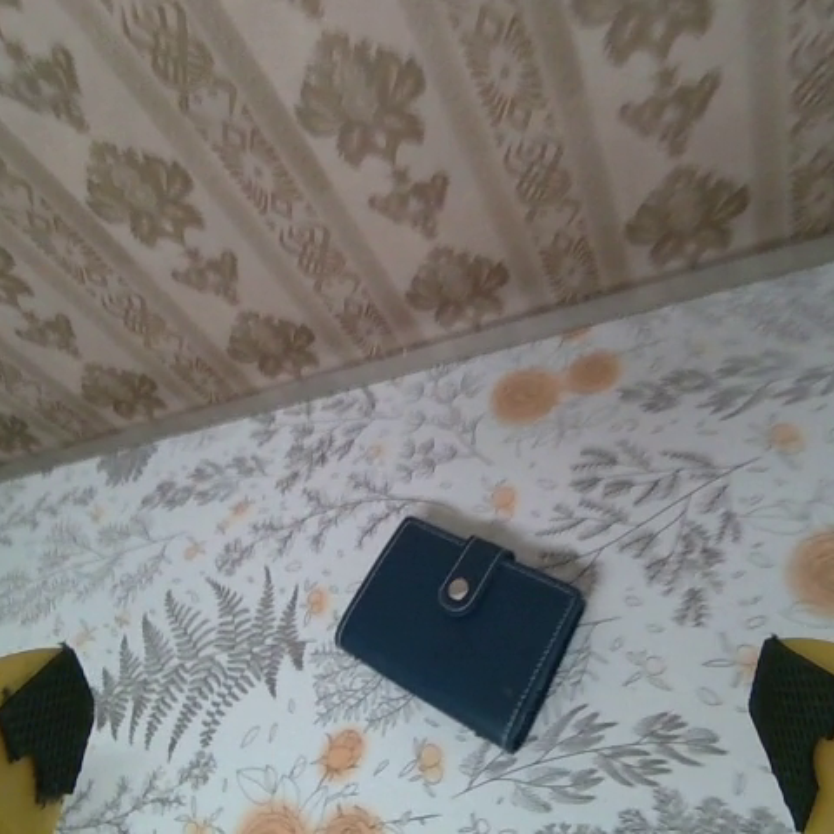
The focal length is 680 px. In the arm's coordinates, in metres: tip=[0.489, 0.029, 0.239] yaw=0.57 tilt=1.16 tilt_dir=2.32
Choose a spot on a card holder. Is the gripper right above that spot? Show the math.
Card holder: at (463, 631)
Going straight down, the gripper lands: below the picture
Error right in the picture ≈ -0.064 m
Error up in the picture ≈ 0.089 m
Picture right, in the arm's axes = (cos(yaw), sin(yaw)) = (cos(0.57), sin(0.57)) = (0.842, 0.540)
Picture up, in the arm's axes = (-sin(yaw), cos(yaw)) = (-0.540, 0.842)
Move = error right × picture right + error up × picture up = -0.064 × (0.842, 0.540) + 0.089 × (-0.540, 0.842) = (-0.102, 0.040) m
Target = tip + move = (0.489, 0.029) + (-0.102, 0.040) = (0.387, 0.069) m
Length of the move = √((-0.102)² + 0.040²) = 0.110 m
Lined up (within 0.02 m)? 0.110 ≥ 0.02, so no
